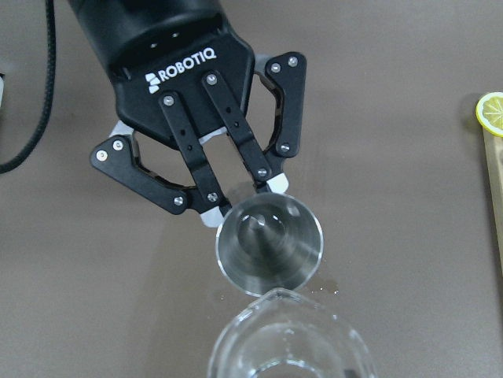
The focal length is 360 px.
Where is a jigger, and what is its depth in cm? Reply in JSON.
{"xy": [269, 236], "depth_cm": 19.2}
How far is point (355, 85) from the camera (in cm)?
45.1
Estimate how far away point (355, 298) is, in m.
0.39
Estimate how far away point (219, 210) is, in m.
0.21
